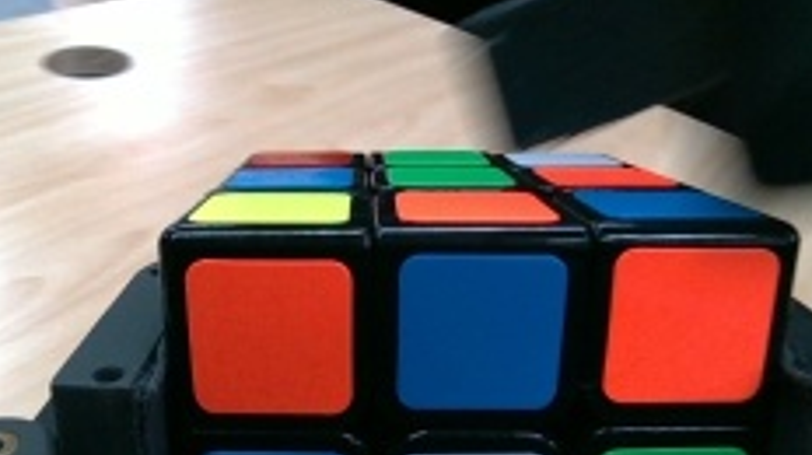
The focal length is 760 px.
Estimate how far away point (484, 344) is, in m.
0.074
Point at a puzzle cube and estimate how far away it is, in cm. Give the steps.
Location: (477, 400)
Edge pixels: (173, 432), (761, 432)
Span in the image = 761 − 173 = 588 px
Actual span ≈ 5.9 cm
Distance = focal length × actual span / span in the image = 760 × 5.9 / 588 = 7.6 cm
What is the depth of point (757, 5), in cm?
7.5
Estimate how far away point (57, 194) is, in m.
0.326
